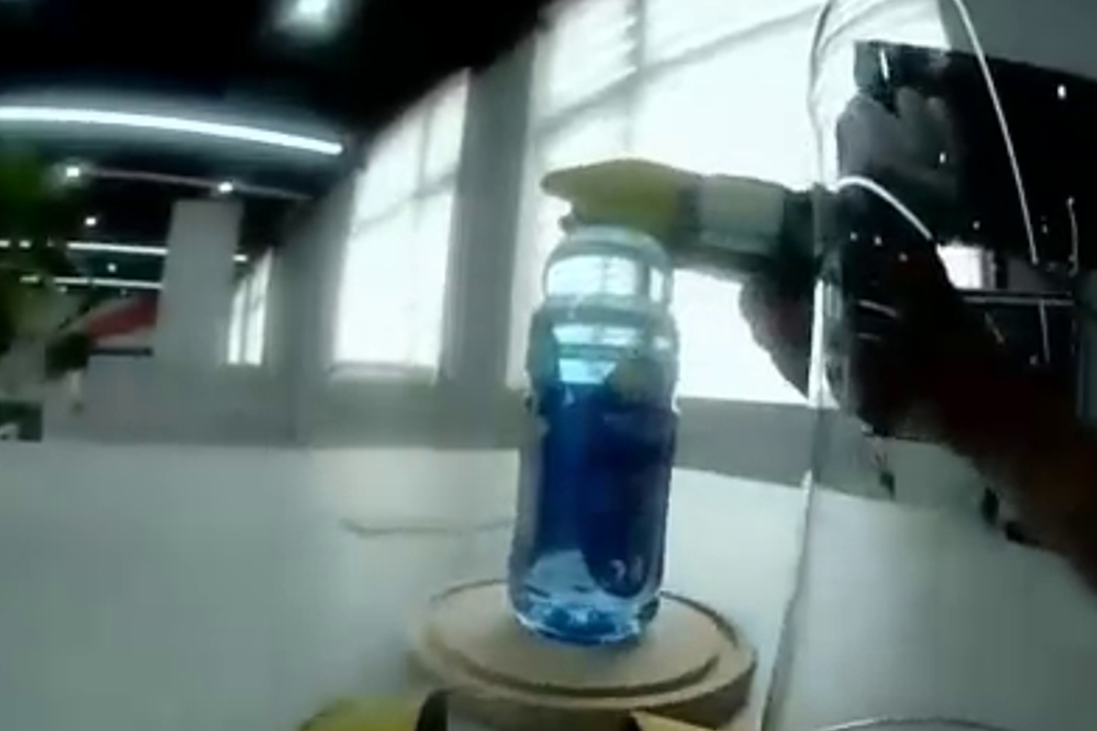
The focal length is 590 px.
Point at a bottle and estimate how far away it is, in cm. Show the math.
Position in the image: (603, 351)
Opposite edges: (581, 642), (615, 229)
Apparent size = √((615 − 581)² + (642 − 229)²) = 414 px
Real size ≈ 18.1 cm
Distance = focal length × real size / apparent size = 590 × 18.1 / 414 = 25.8 cm
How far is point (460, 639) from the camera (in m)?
0.254
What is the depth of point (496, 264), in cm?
257.7
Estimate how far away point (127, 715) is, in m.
0.165
